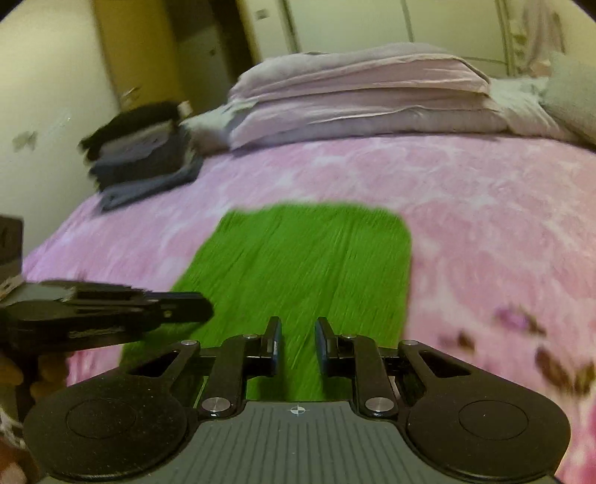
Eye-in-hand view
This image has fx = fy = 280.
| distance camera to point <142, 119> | 57 cm. |
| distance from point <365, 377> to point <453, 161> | 55 cm. |
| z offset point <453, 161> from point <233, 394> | 42 cm. |
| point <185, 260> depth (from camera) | 36 cm. |
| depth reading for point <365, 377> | 7 cm. |
